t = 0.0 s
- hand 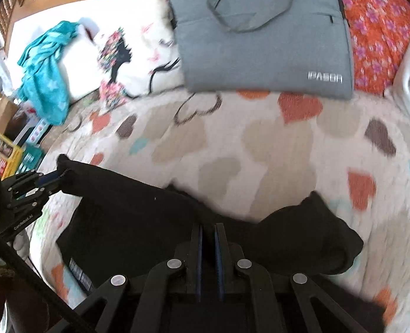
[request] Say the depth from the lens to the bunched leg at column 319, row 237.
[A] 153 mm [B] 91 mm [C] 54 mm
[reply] [A] 153 mm
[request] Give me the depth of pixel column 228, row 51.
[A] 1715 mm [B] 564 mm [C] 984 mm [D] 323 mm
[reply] [D] 323 mm
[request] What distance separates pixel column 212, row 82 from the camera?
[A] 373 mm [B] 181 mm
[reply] [A] 373 mm
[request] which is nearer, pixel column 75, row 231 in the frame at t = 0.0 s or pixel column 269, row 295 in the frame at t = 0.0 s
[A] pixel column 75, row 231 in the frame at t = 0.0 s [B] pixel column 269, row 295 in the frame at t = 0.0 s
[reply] [B] pixel column 269, row 295 in the frame at t = 0.0 s
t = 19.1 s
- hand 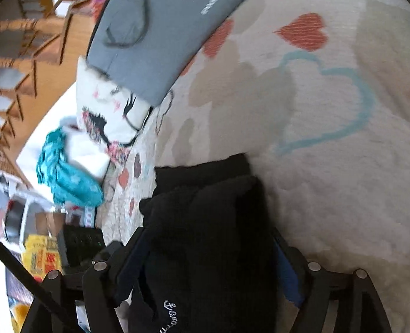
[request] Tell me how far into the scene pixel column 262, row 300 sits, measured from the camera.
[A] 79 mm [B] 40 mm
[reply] [A] 79 mm
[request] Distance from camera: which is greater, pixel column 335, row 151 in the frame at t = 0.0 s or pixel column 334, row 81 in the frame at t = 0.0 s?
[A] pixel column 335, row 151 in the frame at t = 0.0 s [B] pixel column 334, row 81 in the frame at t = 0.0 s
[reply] [B] pixel column 334, row 81 in the frame at t = 0.0 s
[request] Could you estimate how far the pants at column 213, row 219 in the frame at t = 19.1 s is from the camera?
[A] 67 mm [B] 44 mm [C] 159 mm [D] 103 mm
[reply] [D] 103 mm
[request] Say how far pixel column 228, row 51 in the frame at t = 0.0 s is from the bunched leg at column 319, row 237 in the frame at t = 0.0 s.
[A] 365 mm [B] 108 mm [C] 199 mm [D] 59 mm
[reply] [A] 365 mm
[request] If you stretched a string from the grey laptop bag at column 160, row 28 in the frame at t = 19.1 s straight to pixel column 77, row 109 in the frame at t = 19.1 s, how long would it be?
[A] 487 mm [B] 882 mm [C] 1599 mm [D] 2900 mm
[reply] [A] 487 mm
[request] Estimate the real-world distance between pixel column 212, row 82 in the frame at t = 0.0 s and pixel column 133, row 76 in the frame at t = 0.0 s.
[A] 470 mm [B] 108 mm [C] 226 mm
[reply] [C] 226 mm
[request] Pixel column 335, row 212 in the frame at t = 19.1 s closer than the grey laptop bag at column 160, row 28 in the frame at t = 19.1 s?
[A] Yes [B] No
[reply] [A] Yes
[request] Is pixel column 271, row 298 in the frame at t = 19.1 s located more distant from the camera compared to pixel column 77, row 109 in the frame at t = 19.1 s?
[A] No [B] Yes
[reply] [A] No
